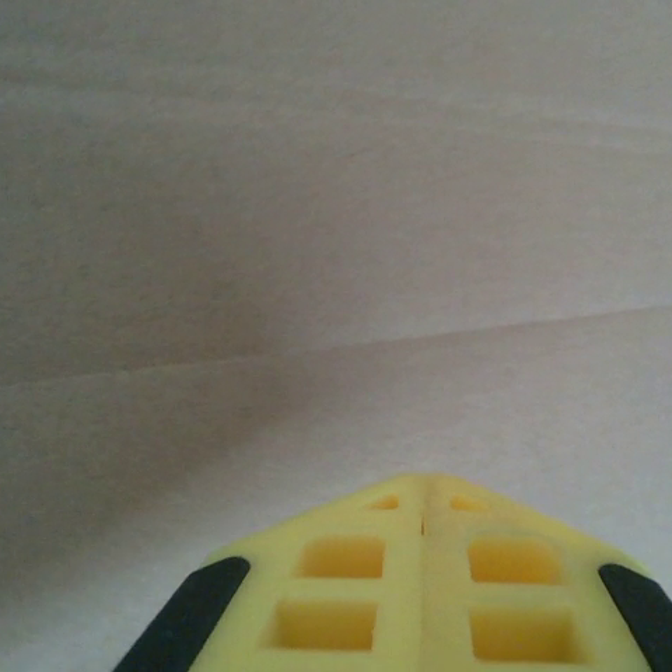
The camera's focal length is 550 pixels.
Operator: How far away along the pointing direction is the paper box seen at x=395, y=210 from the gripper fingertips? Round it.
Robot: 0.05 m or so.
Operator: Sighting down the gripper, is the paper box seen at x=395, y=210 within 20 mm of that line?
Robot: no
